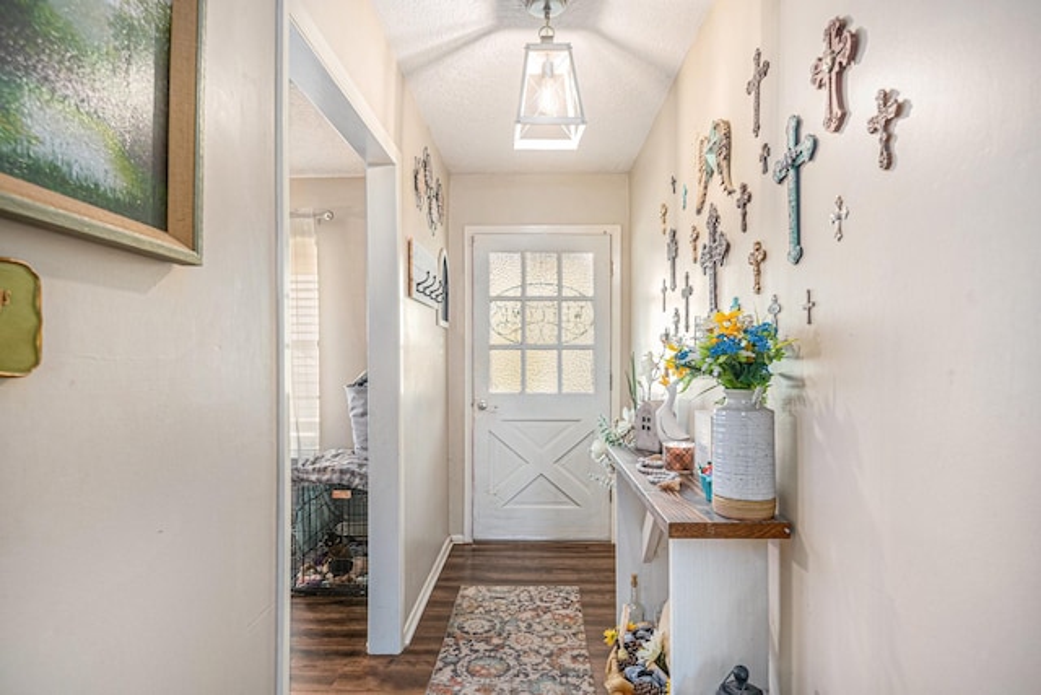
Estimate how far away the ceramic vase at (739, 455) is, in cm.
136.4
